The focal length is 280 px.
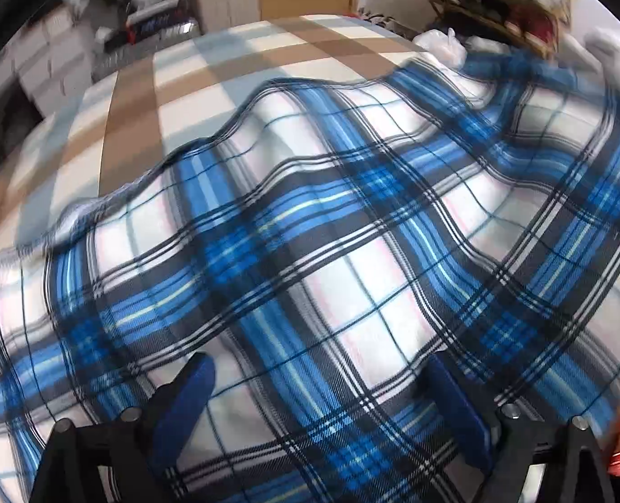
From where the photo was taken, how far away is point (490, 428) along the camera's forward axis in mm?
55

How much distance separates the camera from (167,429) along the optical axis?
61mm

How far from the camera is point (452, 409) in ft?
0.258

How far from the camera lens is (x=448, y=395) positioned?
3.29 inches

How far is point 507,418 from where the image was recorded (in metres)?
0.057

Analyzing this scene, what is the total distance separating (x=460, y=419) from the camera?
0.071 meters

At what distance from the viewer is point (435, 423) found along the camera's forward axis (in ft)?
0.317
